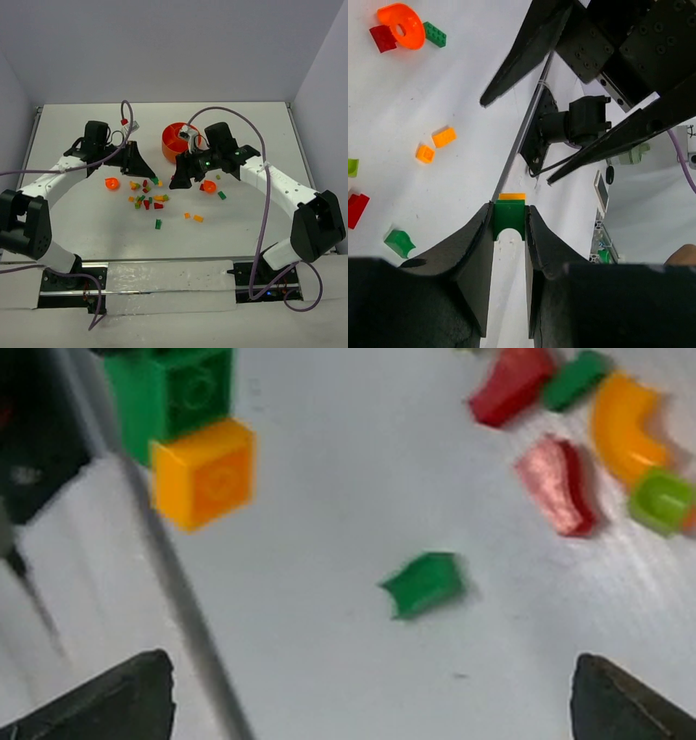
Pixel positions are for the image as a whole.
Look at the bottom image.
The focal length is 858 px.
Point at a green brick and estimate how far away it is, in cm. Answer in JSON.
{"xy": [179, 362], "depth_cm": 13.9}
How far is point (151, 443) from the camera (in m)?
0.15
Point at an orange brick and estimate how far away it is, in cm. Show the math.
Position in the image: (206, 472)
Endpoints: (154, 495), (251, 459)
Size in the image = √((251 - 154)² + (495 - 459)²) = 103 px
Real size ≈ 1.9 cm
Depth = focal length × real size / size in the image = 858 × 1.9 / 103 = 15.8 cm
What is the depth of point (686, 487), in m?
0.27
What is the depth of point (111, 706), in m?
0.12
